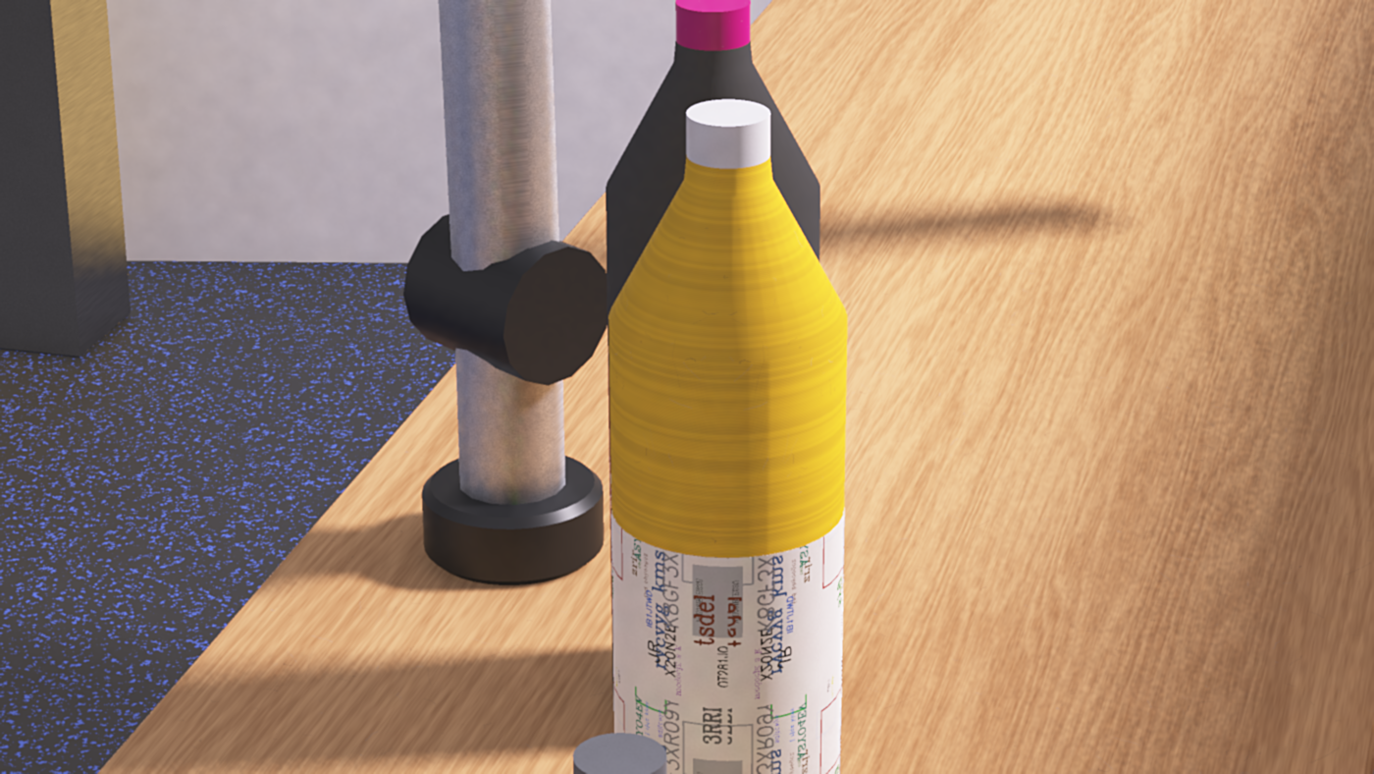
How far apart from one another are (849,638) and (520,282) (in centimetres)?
21.8

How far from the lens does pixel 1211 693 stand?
4.586 feet

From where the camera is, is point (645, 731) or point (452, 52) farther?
point (452, 52)

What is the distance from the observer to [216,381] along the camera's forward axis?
4093mm

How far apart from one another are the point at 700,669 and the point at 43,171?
9.896 feet

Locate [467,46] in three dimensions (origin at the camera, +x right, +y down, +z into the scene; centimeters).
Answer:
(-9.6, -14.9, 140.9)

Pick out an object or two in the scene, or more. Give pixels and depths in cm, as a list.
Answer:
- bottle (729, 471): 115.9 cm

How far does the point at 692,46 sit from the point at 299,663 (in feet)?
1.136

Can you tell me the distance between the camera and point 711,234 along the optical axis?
3.762 ft

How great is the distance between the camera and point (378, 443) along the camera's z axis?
391.5 cm

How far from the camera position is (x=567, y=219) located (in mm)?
4446

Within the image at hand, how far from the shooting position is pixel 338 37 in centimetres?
435.3

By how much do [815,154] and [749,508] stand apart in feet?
3.005

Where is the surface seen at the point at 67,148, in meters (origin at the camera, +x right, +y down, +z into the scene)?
(-0.784, -0.301, 4.061)

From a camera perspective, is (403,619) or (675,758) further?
(403,619)

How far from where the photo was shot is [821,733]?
1222 mm

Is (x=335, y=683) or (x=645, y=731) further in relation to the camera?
(x=335, y=683)

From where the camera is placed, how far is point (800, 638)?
3.922 feet
